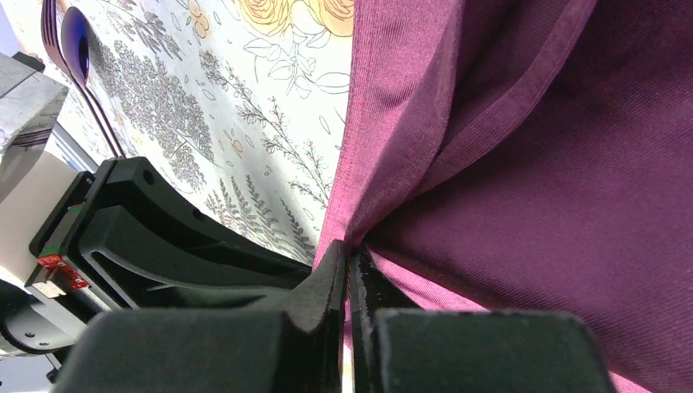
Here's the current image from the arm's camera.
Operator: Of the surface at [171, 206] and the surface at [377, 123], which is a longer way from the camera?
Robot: the surface at [171, 206]
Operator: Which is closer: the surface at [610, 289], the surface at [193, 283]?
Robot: the surface at [610, 289]
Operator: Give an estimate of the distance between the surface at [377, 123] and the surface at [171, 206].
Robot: 109mm
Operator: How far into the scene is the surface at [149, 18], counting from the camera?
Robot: 202mm
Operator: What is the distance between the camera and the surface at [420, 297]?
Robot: 143mm
